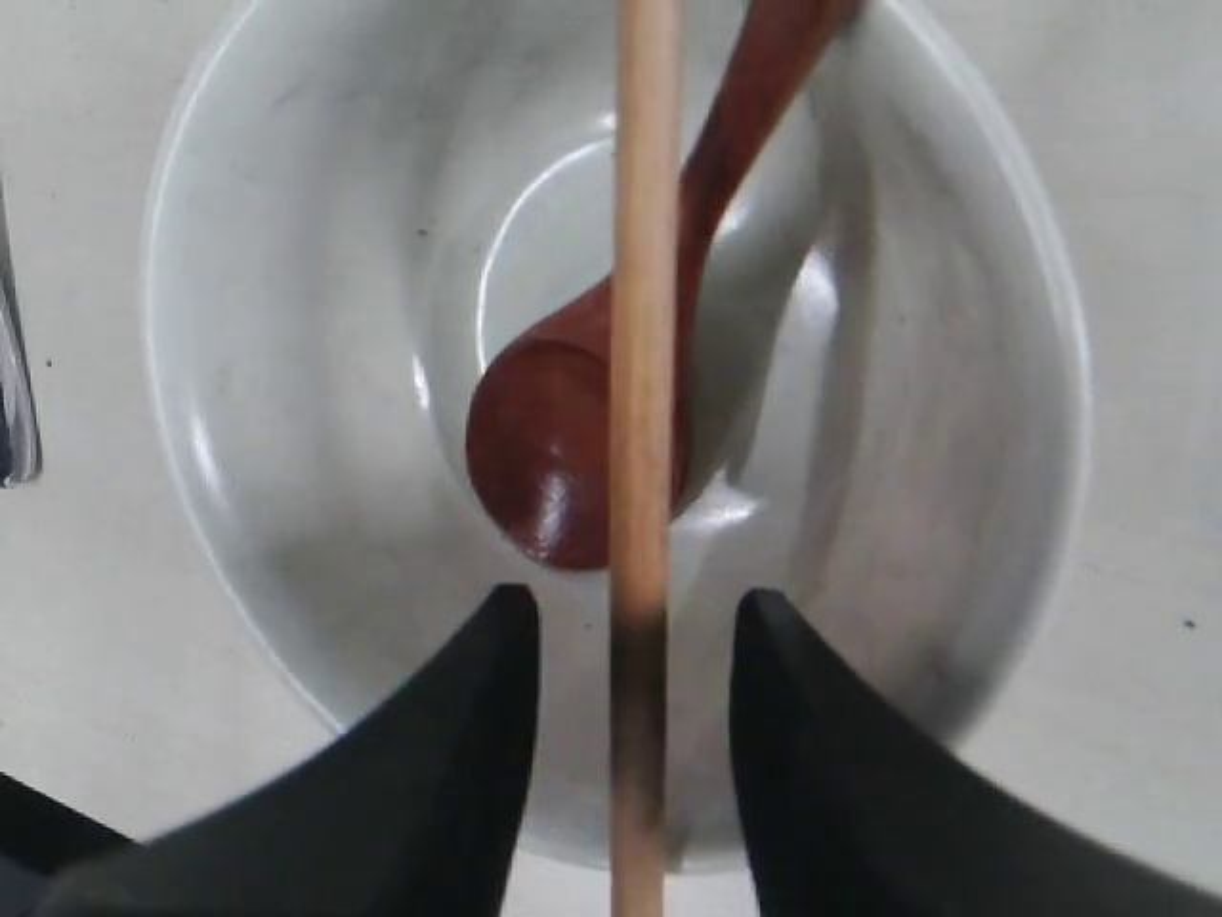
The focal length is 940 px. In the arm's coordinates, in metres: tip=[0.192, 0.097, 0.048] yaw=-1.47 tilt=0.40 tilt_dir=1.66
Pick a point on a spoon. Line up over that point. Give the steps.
Spoon: at (554, 449)
Where the gripper would land: (730, 518)
Offset right in the image: about -0.025 m
Offset up in the image: about 0.016 m
Image right, in the arm's axes = (cos(yaw), sin(yaw)) = (cos(-1.47), sin(-1.47)) = (0.101, -0.995)
Image up, in the arm's axes = (-sin(yaw), cos(yaw)) = (0.995, 0.101)
Move = offset right * image right + offset up * image up = -0.025 * (0.101, -0.995) + 0.016 * (0.995, 0.101) = (0.013, 0.026) m
Target = tip + move = (0.192, 0.097) + (0.013, 0.026) = (0.205, 0.123) m
Length of the move = sqrt(0.013^2 + 0.026^2) = 0.029 m
Lined up before moving (within 0.02 m)? 0.029 >= 0.02, so no
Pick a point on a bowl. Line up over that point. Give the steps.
Bowl: at (287, 383)
Where the gripper would land: (730, 518)
Offset right in the image: about -0.069 m
Offset up in the image: about 0.023 m
Image right, in the arm's axes = (cos(yaw), sin(yaw)) = (cos(-1.47), sin(-1.47)) = (0.101, -0.995)
Image up, in the arm's axes = (-sin(yaw), cos(yaw)) = (0.995, 0.101)
Move = offset right * image right + offset up * image up = -0.069 * (0.101, -0.995) + 0.023 * (0.995, 0.101) = (0.016, 0.071) m
Target = tip + move = (0.192, 0.097) + (0.016, 0.071) = (0.208, 0.168) m
Length of the move = sqrt(0.016^2 + 0.071^2) = 0.073 m
Lined up before moving (within 0.02 m)? 0.073 >= 0.02, so no
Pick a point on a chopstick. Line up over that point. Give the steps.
Chopstick: at (646, 287)
Where the gripper would land: (730, 518)
Offset right in the image: about 0.003 m
Offset up in the image: about 0.053 m
Image right, in the arm's axes = (cos(yaw), sin(yaw)) = (cos(-1.47), sin(-1.47)) = (0.101, -0.995)
Image up, in the arm's axes = (-sin(yaw), cos(yaw)) = (0.995, 0.101)
Move = offset right * image right + offset up * image up = 0.003 * (0.101, -0.995) + 0.053 * (0.995, 0.101) = (0.053, 0.002) m
Target = tip + move = (0.192, 0.097) + (0.053, 0.002) = (0.245, 0.099) m
Length of the move = sqrt(0.053^2 + 0.002^2) = 0.053 m
Lined up before moving (within 0.02 m)? 0.053 >= 0.02, so no
